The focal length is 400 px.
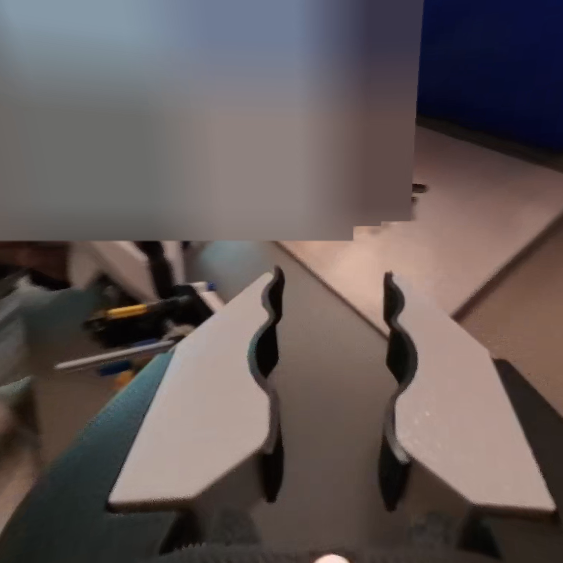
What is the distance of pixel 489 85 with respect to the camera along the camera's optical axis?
0.686 ft

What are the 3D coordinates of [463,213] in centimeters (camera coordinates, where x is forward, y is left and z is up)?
(20.7, -10.1, 3.6)

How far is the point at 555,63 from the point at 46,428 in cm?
34.1

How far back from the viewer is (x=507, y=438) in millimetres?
66

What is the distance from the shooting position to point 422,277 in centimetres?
19.5

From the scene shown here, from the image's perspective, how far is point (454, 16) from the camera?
19.6 centimetres

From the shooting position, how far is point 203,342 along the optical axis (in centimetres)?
10.0

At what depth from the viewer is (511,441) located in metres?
0.07

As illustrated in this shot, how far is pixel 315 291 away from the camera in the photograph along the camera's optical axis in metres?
0.23

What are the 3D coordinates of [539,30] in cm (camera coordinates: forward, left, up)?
(16.4, -11.2, 10.7)

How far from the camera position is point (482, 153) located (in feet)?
0.74

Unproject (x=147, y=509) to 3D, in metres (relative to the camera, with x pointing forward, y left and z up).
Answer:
(0.063, 0.020, -0.036)

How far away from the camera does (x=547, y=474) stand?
5.9 cm
